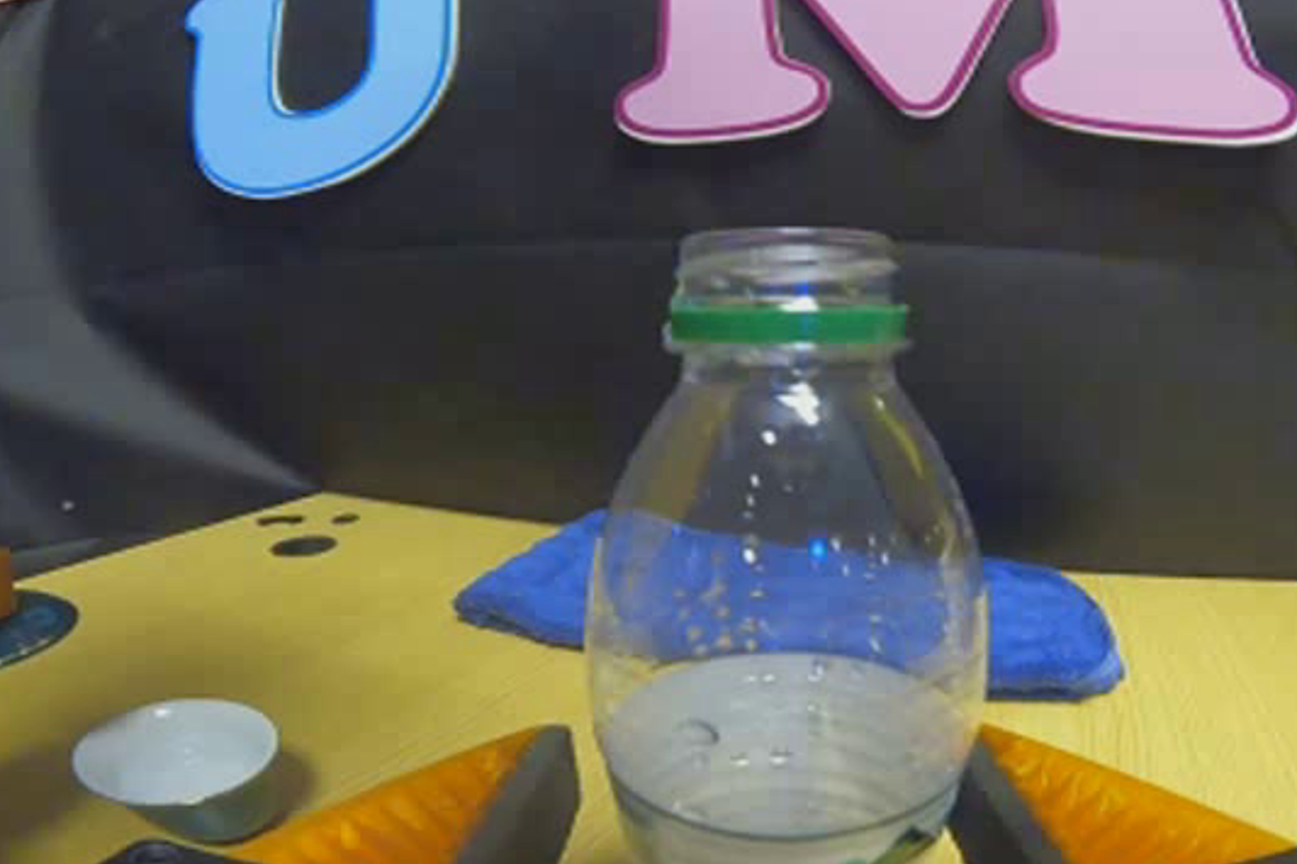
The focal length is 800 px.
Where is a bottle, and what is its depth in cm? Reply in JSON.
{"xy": [787, 582], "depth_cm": 11.5}
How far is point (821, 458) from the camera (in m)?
0.117
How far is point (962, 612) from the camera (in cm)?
12.6
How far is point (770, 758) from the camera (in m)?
0.119
